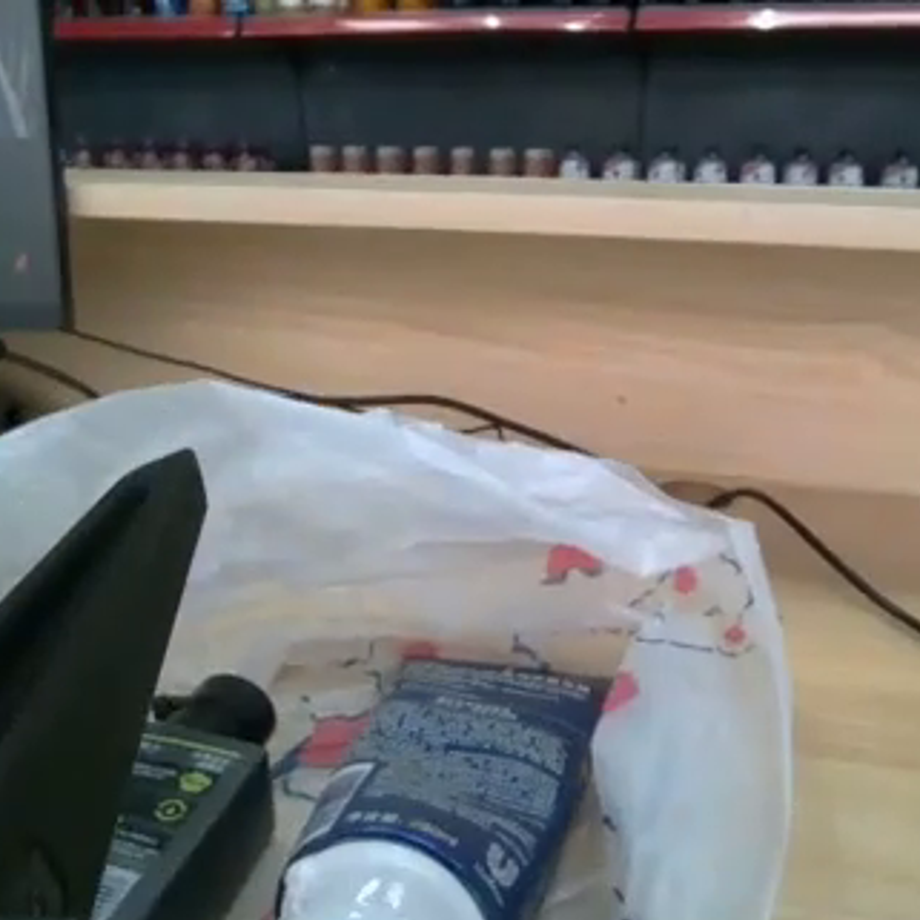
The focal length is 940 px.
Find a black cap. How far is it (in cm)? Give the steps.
Location: (230, 712)
Opposite edges: (190, 696), (274, 717)
Span in the image = √((274 - 190)² + (717 - 696)²) = 87 px
Real span ≈ 2.9 cm
Depth = focal length · real span / span in the image = 940 · 2.9 / 87 = 31.3 cm
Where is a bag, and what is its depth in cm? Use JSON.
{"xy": [408, 540], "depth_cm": 36.9}
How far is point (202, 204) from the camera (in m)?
0.494
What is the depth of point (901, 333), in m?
0.529
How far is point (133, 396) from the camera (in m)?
0.294
